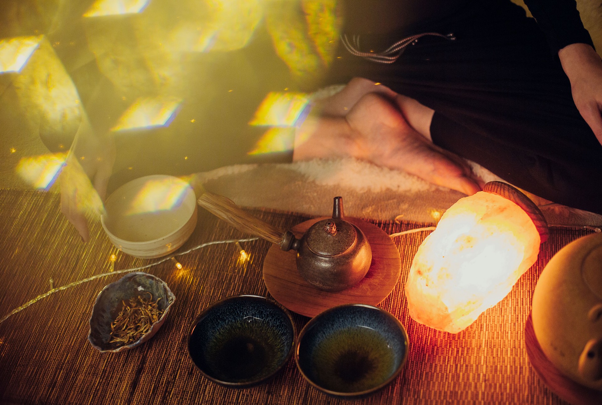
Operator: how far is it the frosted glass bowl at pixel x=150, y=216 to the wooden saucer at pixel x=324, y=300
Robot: 11 inches
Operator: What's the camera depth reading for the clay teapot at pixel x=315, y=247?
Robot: 23 inches
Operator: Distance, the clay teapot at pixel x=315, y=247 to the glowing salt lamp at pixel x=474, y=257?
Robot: 6 inches
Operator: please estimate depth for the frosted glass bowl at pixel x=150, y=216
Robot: 29 inches
